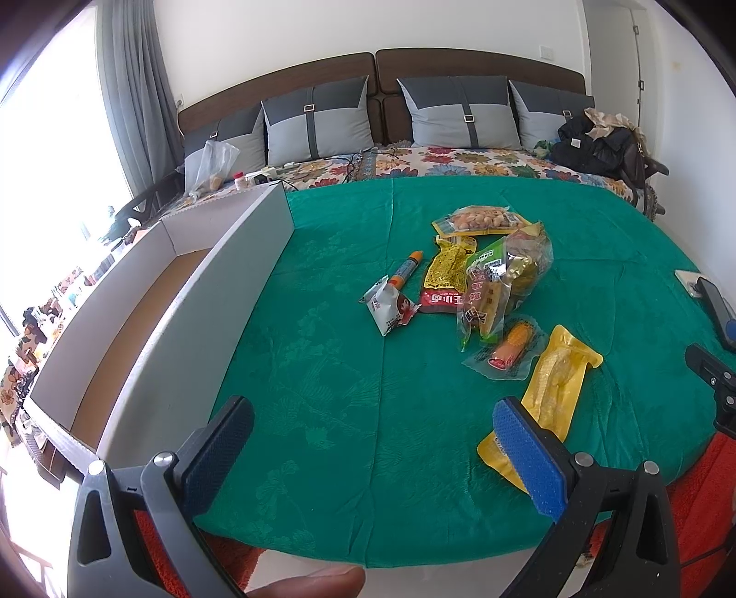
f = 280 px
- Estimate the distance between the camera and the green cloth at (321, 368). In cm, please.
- 27.2 cm
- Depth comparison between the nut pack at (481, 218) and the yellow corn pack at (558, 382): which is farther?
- The nut pack
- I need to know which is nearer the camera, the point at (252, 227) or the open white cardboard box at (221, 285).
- The open white cardboard box at (221, 285)
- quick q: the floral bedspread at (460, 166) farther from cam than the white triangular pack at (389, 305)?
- Yes
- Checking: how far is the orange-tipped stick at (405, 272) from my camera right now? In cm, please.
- 34.2 cm
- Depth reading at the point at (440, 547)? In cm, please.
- 14.3 cm
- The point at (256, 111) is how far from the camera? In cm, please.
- 115.5 cm
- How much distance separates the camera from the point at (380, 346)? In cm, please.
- 28.2 cm
